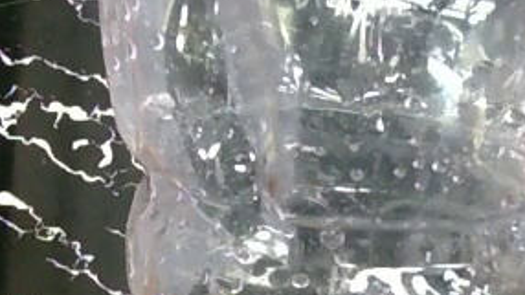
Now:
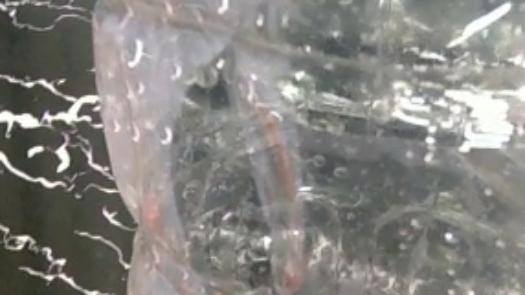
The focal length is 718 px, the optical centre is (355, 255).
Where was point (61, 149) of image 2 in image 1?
[106, 144]
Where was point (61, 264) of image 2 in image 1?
[88, 260]
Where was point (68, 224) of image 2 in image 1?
[101, 220]
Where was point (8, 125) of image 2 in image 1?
[57, 115]
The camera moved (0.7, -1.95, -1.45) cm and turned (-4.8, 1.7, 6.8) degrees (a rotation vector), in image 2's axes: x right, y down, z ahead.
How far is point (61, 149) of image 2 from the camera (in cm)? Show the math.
Match in image 1: (106, 144)
Lens distortion: small
Without the rotation = (106, 144) rotated by (4.8, -1.7, -6.8) degrees = (63, 113)
Disparity in y = 113 − 149 = -36 px
Pixels from centre = 113 − 255 = -142 px
Depth = (focal length × move down − pixels from centre × move ahead) ÷ disparity = (718 × (-1.95) − (-142) × (-1.45)) ÷ (-36) = (-1400.1 − 205.9) ÷ (-36) = -1606 ÷ (-36) = 44.6 cm
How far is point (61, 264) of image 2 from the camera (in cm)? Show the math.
Match in image 1: (88, 260)
Lens distortion: small
Without the rotation = (88, 260) rotated by (4.8, -1.7, -6.8) degrees = (62, 233)
Disparity in y = 233 − 264 = -31 px
Pixels from centre = 233 − 255 = -22 px
Depth = (focal length × move down − pixels from centre × move ahead) ÷ disparity = (718 × (-1.95) − (-22) × (-1.45)) ÷ (-31) = (-1400.1 − 31.9) ÷ (-31) = -1432 ÷ (-31) = 46.2 cm
